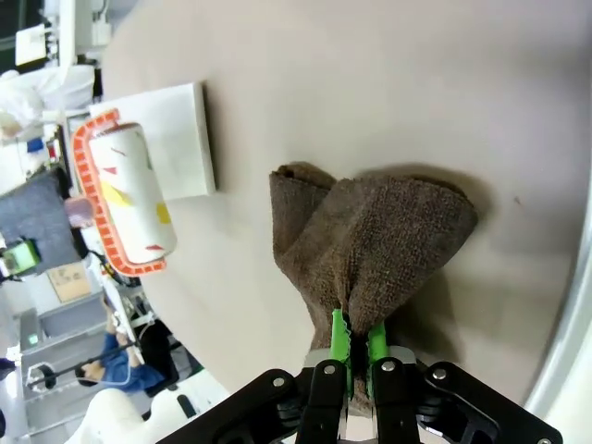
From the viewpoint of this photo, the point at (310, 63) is 18.2 cm away.
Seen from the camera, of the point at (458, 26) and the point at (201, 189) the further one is the point at (201, 189).
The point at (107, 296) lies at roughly 234.4 cm from the camera.
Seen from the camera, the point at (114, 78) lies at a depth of 50.1 cm.
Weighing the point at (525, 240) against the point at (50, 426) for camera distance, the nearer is the point at (525, 240).
